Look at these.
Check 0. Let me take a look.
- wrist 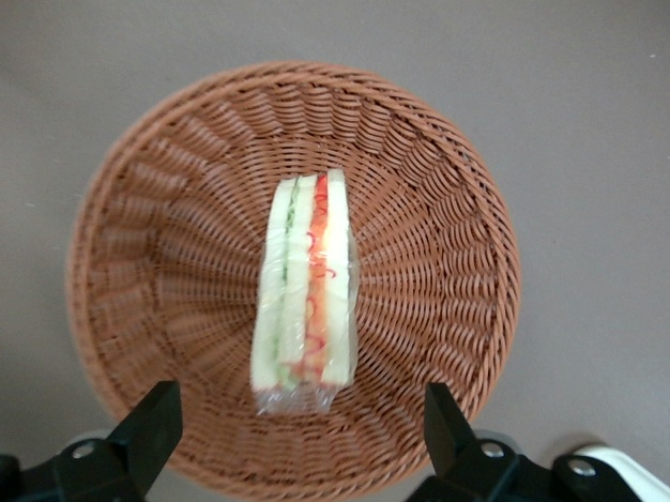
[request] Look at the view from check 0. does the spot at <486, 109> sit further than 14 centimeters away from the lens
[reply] yep
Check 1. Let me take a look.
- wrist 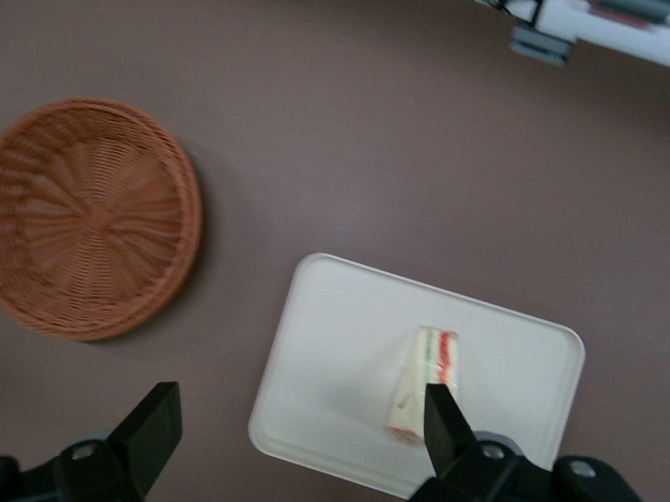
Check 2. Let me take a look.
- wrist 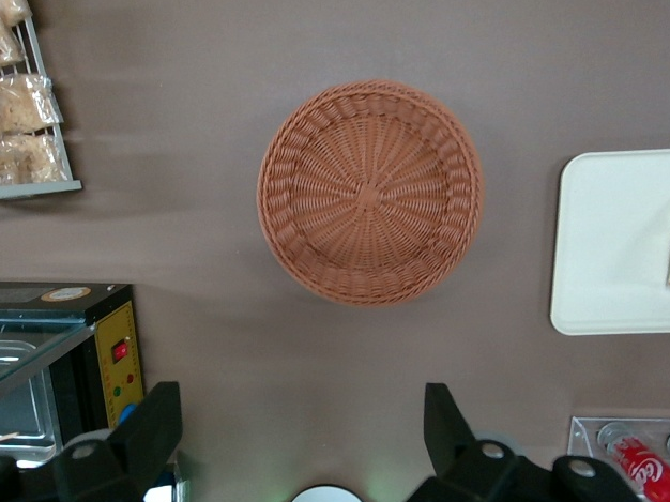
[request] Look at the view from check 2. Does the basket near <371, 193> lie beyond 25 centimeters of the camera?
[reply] yep
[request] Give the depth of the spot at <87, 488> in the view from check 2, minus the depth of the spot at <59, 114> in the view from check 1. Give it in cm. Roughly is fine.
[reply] -42 centimeters
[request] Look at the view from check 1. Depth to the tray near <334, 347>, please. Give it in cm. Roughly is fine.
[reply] roughly 53 centimeters
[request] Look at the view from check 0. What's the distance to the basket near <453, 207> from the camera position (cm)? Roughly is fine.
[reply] roughly 29 centimeters
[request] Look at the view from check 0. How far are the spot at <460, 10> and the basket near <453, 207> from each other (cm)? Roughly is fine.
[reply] roughly 15 centimeters
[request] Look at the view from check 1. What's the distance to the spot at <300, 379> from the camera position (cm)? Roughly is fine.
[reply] roughly 53 centimeters
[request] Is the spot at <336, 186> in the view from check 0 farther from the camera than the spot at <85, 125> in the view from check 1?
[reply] nope
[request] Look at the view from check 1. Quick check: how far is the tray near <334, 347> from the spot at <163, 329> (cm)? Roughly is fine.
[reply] roughly 22 centimeters
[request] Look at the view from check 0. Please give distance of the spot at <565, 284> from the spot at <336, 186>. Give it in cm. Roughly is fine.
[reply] roughly 22 centimeters
